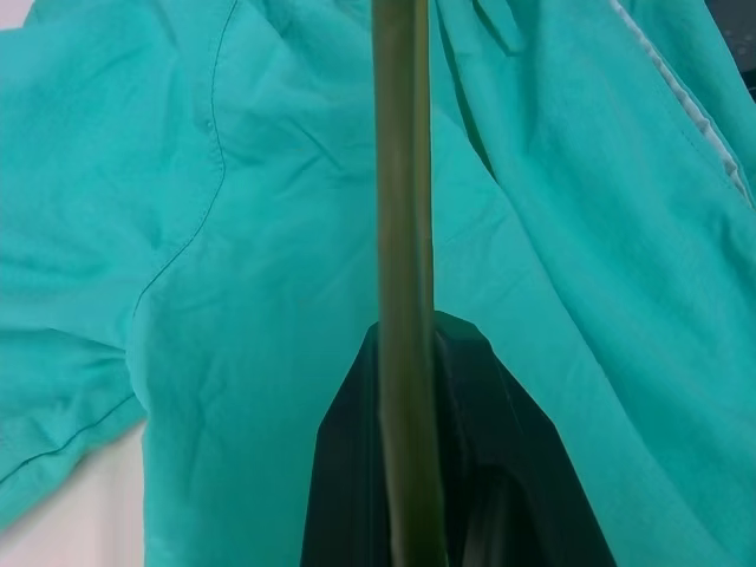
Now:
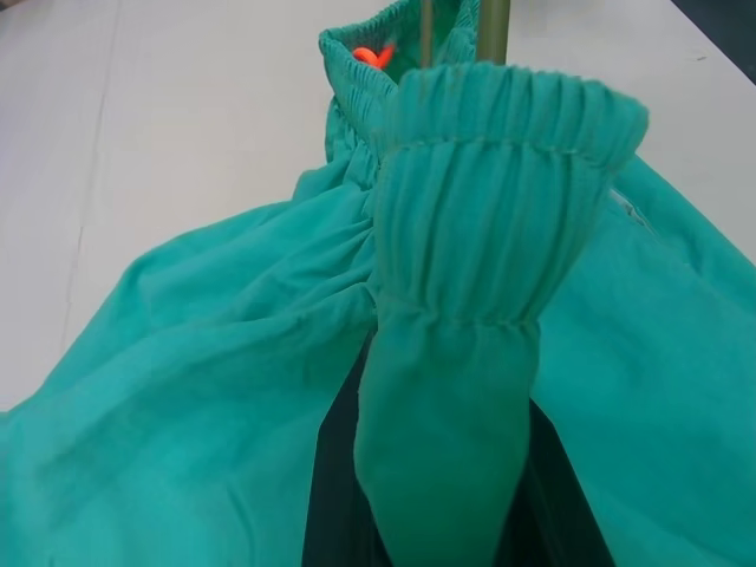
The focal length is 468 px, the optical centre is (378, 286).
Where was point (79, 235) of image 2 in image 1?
out of view
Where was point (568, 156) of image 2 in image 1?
moved
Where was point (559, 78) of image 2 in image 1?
moved
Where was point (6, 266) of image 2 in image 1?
out of view
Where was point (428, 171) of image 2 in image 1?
moved
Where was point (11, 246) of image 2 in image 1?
out of view
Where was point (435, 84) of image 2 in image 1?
moved
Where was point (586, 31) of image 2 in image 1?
out of view
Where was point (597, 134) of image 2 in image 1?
moved
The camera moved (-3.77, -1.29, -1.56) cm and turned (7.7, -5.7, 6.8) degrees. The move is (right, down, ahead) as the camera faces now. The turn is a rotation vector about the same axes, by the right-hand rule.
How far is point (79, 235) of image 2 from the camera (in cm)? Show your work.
In image 1: out of view, so can't triangulate
Estimated depth ~ 31.0 cm
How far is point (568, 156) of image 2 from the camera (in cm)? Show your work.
In image 1: it moved, so can't triangulate
Estimated depth ~ 5.6 cm
